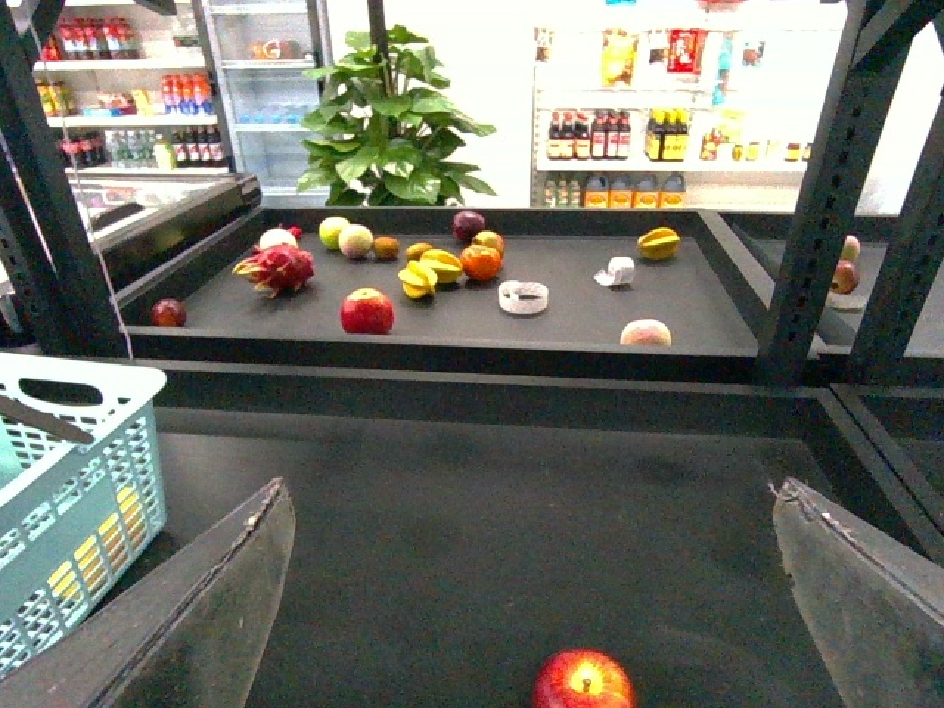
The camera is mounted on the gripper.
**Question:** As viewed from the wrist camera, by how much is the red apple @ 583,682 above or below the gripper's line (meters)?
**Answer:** 0.363 meters down

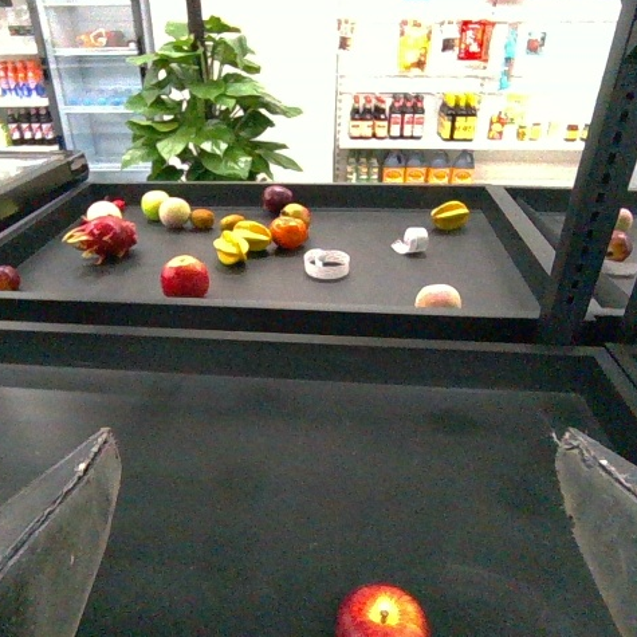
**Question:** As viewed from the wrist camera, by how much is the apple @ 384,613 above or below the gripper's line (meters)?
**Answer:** 0.364 meters down

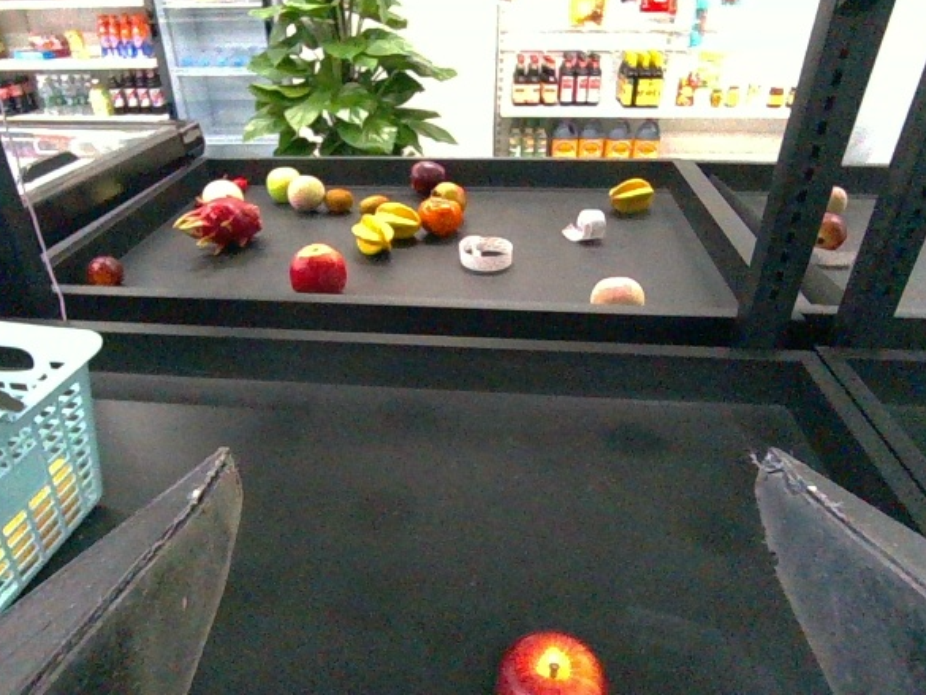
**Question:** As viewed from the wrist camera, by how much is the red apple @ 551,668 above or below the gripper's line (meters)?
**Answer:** 0.364 meters down

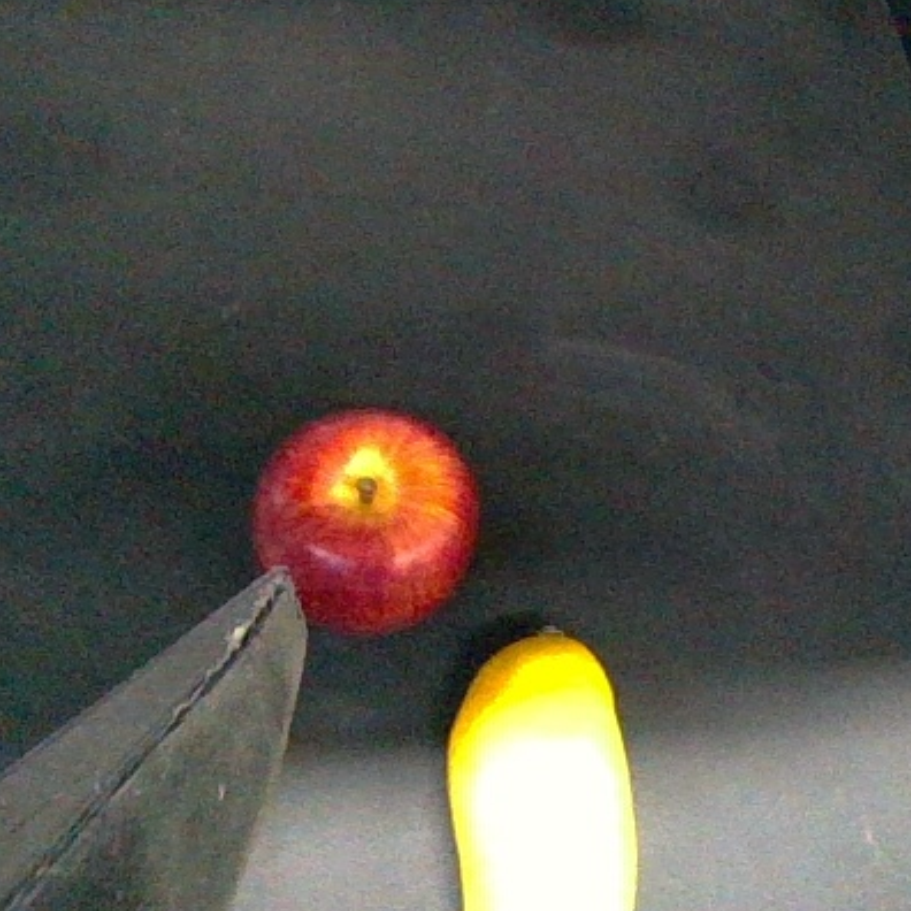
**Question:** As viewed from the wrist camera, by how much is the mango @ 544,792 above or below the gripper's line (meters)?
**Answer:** 0.180 meters down

